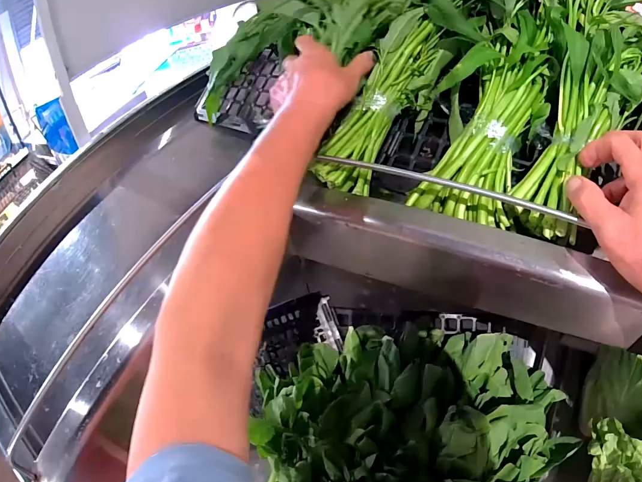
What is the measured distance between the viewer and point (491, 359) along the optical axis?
43.2 centimetres

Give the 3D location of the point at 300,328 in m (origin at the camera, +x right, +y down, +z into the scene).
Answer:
(-0.034, 0.136, 0.571)

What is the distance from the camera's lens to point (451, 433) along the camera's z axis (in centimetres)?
36.3

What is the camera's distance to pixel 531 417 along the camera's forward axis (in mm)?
362

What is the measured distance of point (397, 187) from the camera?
1.240 feet

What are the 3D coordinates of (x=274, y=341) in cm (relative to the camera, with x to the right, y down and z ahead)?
(-7.8, 15.6, 57.1)

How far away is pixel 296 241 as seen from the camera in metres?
0.393

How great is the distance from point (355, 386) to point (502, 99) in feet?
1.285

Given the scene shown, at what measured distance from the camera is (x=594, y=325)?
23.6 cm

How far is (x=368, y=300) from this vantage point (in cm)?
71.1

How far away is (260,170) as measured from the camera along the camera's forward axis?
263 millimetres

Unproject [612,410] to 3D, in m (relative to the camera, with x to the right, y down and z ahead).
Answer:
(0.395, 0.232, 0.350)

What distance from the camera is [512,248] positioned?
0.841 feet
